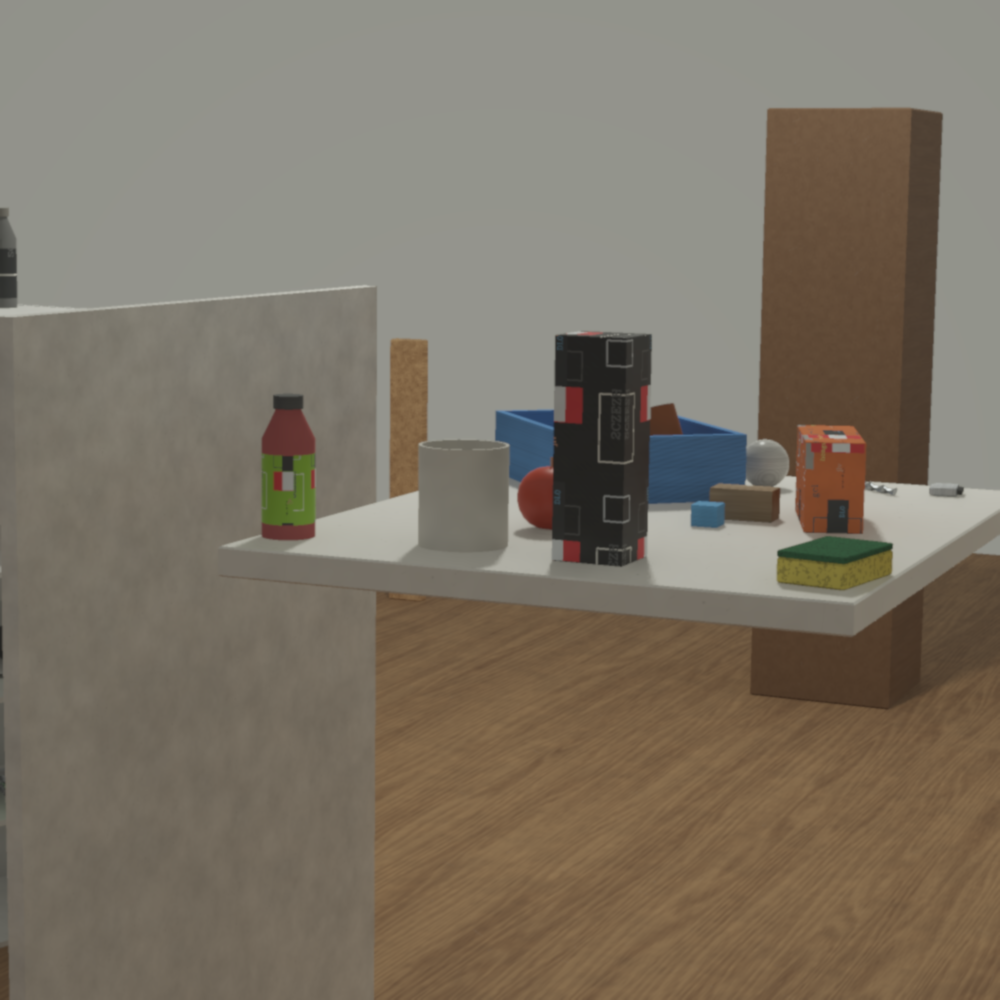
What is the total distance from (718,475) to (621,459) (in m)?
0.459

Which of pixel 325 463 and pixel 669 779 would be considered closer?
pixel 325 463

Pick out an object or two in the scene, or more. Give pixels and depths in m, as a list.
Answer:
- sponge (834,562): 1.960 m
- block (748,502): 2.351 m

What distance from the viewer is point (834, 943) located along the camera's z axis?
334.8cm

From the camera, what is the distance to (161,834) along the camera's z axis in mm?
2528

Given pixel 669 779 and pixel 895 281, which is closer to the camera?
pixel 669 779

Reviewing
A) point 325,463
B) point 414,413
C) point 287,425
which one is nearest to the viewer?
point 287,425

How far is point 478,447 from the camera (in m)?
2.206

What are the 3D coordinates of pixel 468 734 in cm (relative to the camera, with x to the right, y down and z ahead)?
(-6.5, 48.1, 457.7)

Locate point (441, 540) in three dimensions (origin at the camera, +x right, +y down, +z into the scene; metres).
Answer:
(-0.056, 0.039, 2.140)

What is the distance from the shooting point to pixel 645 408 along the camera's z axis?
6.864 ft

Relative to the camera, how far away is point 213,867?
2.640 metres

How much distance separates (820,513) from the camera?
2.278 meters

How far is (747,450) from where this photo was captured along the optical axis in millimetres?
2598

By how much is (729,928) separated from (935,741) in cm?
128.9

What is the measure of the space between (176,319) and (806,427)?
706 millimetres

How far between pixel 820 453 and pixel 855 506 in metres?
0.065

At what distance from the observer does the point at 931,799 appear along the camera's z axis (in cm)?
413.7
